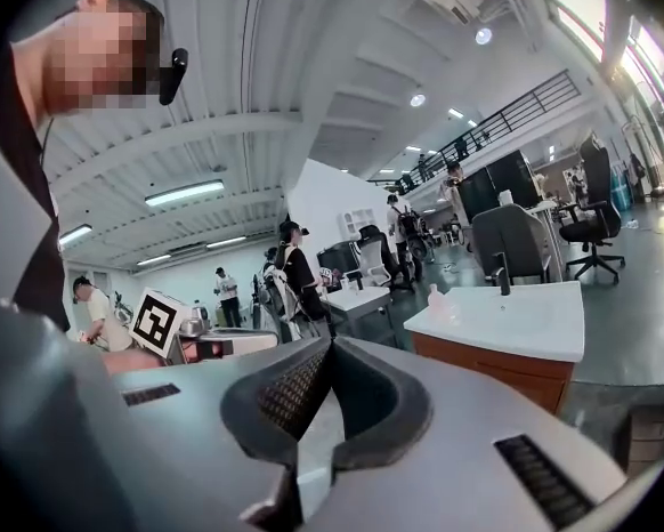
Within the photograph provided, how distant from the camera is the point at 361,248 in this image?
2.667 m

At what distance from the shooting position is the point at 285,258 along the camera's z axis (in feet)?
4.971

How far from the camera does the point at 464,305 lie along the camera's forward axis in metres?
0.643

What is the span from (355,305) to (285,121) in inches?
80.39

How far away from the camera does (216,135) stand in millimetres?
1333

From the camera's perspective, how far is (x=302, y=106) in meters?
1.451

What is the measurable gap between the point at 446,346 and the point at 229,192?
12.467 ft

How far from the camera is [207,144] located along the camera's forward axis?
5.148ft

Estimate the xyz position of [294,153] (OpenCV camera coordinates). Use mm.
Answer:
(-542, -1624, 2170)

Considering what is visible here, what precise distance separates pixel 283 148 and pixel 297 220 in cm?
130.9

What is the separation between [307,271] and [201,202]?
3.019 m

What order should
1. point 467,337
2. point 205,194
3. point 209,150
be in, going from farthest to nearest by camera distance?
point 205,194, point 209,150, point 467,337

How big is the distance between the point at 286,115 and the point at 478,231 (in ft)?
7.147

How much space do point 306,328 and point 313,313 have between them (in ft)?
0.576

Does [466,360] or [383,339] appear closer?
[466,360]

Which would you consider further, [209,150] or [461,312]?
[209,150]

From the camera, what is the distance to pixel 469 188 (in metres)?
1.426

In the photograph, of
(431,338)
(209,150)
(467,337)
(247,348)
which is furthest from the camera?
(209,150)

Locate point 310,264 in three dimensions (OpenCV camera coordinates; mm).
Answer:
(-403, -31, 3267)

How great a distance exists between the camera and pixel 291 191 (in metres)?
3.161

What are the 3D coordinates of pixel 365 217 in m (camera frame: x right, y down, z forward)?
(0.917, -1.311, 4.496)

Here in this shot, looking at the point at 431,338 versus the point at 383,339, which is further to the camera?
the point at 383,339

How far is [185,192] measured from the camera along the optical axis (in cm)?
184.8
